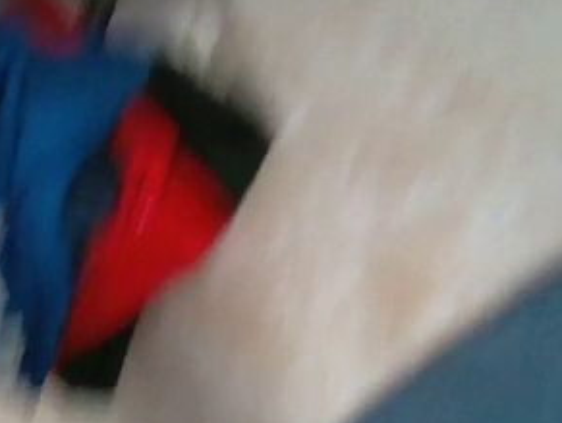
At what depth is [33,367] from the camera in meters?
0.40

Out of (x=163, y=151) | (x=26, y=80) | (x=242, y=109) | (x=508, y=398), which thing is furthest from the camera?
(x=242, y=109)

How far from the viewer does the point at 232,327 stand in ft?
1.41

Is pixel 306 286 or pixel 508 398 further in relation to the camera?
pixel 306 286

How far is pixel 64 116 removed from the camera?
364mm

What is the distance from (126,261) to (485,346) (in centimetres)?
19.8

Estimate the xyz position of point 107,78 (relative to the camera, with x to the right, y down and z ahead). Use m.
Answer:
(-0.092, -0.070, 0.398)

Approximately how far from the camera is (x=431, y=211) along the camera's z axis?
385 mm

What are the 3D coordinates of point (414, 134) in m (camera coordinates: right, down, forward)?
(0.065, -0.038, 0.400)

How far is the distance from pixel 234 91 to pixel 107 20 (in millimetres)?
107

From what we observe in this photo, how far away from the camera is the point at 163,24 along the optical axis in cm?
46.6

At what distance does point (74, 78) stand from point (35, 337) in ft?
0.46

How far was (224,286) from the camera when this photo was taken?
0.44 m

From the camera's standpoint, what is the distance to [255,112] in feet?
1.50

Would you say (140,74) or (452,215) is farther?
(140,74)

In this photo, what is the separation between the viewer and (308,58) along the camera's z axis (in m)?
0.45

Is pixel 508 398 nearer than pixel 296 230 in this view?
Yes

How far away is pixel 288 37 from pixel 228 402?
0.21 meters

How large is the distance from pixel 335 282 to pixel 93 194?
0.14m

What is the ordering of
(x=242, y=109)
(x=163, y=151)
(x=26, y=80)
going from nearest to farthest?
(x=26, y=80), (x=163, y=151), (x=242, y=109)

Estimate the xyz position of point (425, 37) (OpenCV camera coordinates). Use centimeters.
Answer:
(7.2, -8.8, 41.1)

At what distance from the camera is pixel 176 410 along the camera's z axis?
1.431 ft

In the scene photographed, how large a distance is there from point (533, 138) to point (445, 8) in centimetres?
8.6
